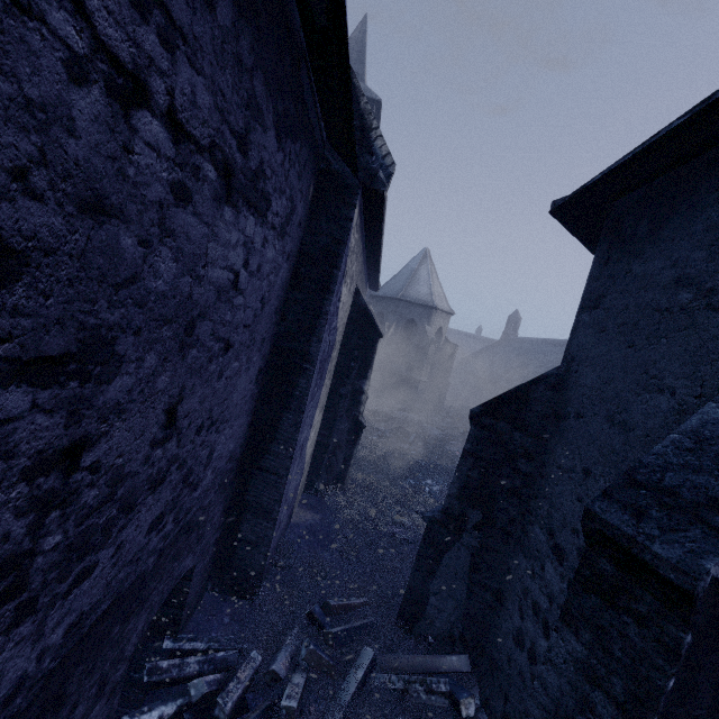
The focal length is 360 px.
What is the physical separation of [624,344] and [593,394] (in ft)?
2.20

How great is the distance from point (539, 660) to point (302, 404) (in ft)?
13.9

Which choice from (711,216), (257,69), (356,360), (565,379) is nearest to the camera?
(257,69)

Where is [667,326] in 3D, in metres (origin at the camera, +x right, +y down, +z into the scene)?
(2.96, -0.32, 3.45)

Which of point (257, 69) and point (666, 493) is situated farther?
point (257, 69)

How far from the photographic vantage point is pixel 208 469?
410 cm

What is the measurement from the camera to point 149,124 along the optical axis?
5.83 ft

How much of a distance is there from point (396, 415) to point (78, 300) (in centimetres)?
2173

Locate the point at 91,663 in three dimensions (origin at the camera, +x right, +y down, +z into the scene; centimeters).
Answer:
(-196, 222, 262)

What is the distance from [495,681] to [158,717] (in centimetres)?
407

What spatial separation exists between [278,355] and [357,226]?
268 cm

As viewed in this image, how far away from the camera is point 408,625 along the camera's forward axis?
574 cm

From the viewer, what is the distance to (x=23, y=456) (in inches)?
61.1

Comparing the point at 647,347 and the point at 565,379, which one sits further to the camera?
the point at 565,379

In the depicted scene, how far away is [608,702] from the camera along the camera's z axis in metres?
2.07

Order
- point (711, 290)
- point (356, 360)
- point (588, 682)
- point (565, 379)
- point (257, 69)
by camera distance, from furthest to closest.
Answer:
point (356, 360)
point (565, 379)
point (711, 290)
point (257, 69)
point (588, 682)

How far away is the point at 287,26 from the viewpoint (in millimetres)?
2998

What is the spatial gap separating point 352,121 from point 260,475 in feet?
16.6

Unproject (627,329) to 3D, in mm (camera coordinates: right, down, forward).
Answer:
(2974, -330, 3990)

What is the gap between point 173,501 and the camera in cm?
332

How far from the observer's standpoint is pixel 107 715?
10.5 ft

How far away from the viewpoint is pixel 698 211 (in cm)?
345
